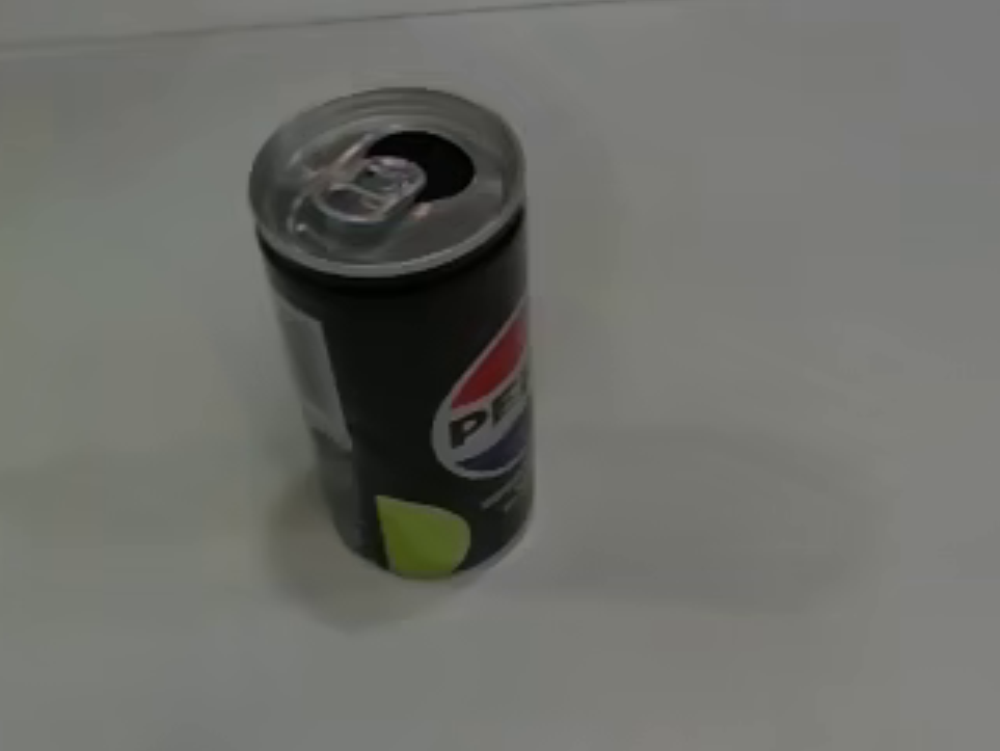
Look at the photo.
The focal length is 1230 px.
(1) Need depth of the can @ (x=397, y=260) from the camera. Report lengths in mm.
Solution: about 217 mm
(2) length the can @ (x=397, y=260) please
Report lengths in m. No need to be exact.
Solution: about 0.11 m
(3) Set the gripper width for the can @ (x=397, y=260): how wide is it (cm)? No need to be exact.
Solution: about 5 cm
